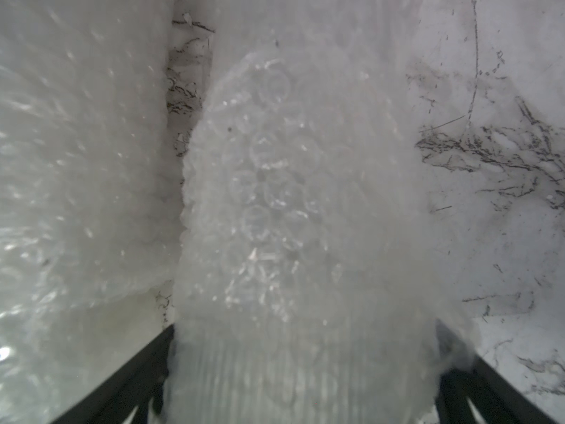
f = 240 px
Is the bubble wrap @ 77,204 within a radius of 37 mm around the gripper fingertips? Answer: No.
